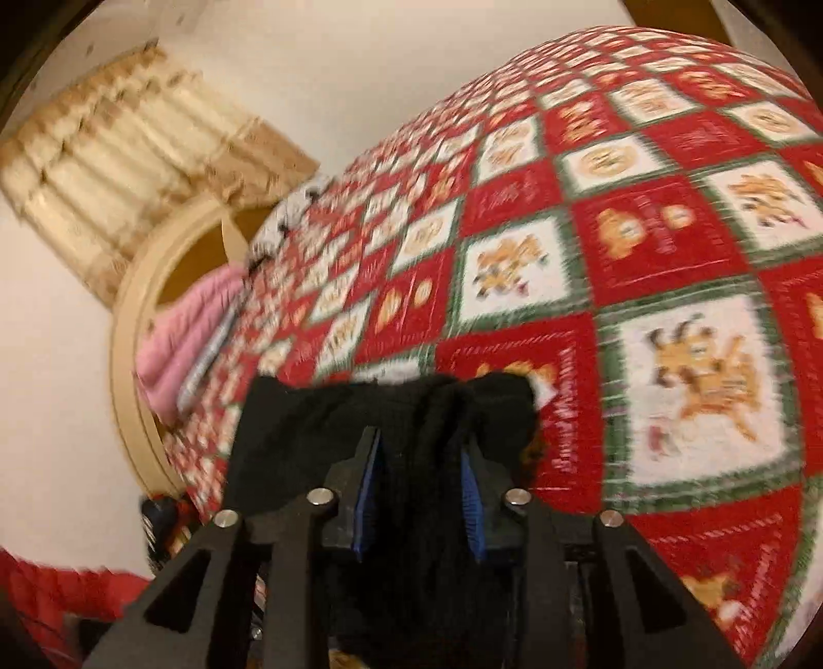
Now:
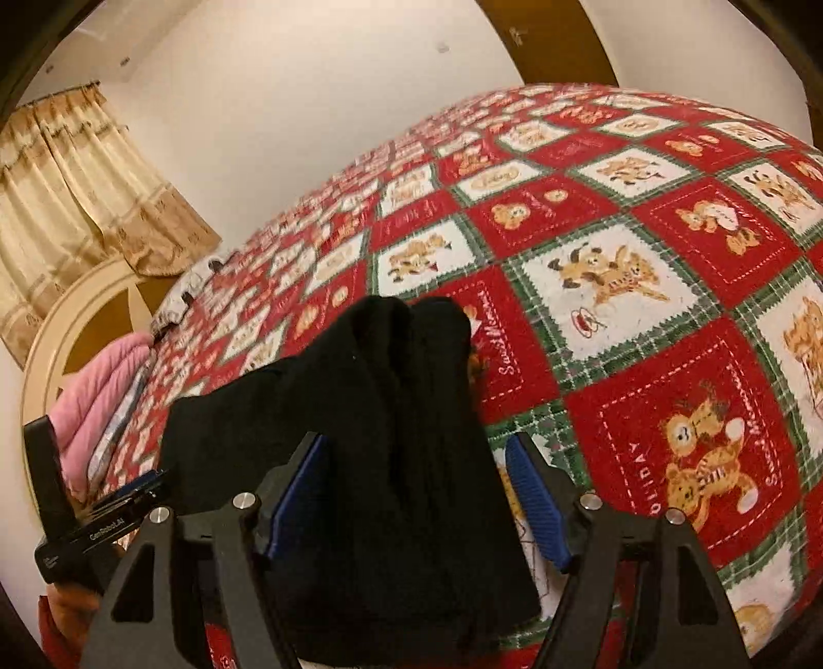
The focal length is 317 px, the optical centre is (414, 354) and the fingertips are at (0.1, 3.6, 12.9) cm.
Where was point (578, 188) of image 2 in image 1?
[705, 210]
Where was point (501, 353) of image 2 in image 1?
[563, 443]
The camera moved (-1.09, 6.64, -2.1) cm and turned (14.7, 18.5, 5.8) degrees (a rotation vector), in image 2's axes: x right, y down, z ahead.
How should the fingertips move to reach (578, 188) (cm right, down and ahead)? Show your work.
Same point in image 1: (705, 210)
Lens distortion: too large to triangulate
Depth ≈ 19.5 cm
Right of the camera ≈ 12.6 cm
Down from the camera ≈ -12.8 cm
From the fingertips = (right, down, depth) - fingertips = (12.6, -12.8, 19.5) - (0.1, 3.6, 12.9) = (12.5, -16.4, 6.6) cm
Would the fingertips close on that exact spot? no
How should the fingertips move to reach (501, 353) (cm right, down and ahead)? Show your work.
Same point in image 1: (563, 443)
Lens distortion: large, but it has little effect on this depth
With the camera's turn undone = (563, 443) rotated by (-14.7, -18.5, -5.8) degrees = (471, 514)
Shift in y = 514 - 353 = 161 px
Pixels from centre = 514 - 354 = 160 px
Depth = (focal length · move down - pixels from centre · move ahead) / shift = (317 · 6.64 - 160 · (-2.1)) / 161 = (2104.88 - (-336)) / 161 = 2440.88 / 161 = 15.2 cm
Right of the camera = (x - centre x) · depth / focal length = (501 - 414) · 15.2 / 317 = 4.2 cm
Down from the camera = (y - centre y) · depth / focal length = (353 - 354) · 15.2 / 317 = 0.0 cm
From the fingertips = (right, down, depth) - fingertips = (4.2, 0.0, 15.2) - (0.1, 3.6, 12.9) = (4.1, -3.6, 2.3) cm
Would the fingertips close on that exact spot? no
